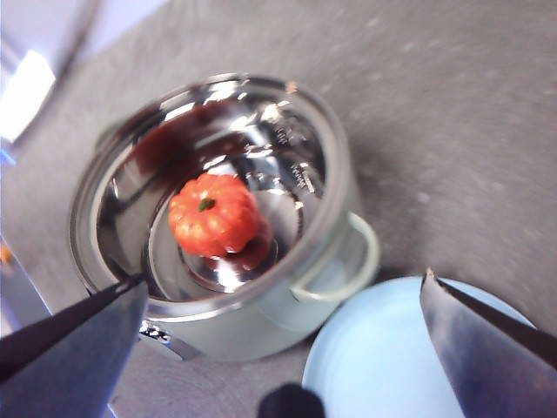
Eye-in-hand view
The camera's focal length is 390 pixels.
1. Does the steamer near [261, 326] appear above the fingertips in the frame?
No.
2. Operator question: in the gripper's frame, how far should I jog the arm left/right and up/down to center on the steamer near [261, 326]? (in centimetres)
In the gripper frame, pointing the fingers straight at the steamer near [261, 326] calls for a shift of 1.7 cm to the left and 11.2 cm down.
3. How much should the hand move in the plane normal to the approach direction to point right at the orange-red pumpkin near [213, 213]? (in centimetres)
The in-plane displacement from the gripper axis to the orange-red pumpkin near [213, 213] amounts to 6.0 cm to the left and 5.1 cm down.
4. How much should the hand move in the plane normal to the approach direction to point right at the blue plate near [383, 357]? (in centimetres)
The alignment correction needed for the blue plate near [383, 357] in the end effector's frame is 8.4 cm to the right and 17.0 cm down.
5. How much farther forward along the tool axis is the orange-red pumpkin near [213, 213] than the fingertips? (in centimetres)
Only counting the approach direction, the orange-red pumpkin near [213, 213] is forward of the fingertip plane by 19.0 cm.
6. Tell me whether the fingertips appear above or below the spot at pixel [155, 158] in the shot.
The fingertips appear below the spot at pixel [155, 158] in the shot.
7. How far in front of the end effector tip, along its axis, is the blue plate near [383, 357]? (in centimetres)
The gripper's remaining advance to be level with the blue plate near [383, 357] is 15.3 cm.
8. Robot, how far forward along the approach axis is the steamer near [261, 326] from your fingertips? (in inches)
The approach-axis offset between the TCP and the steamer near [261, 326] is 4.7 in.
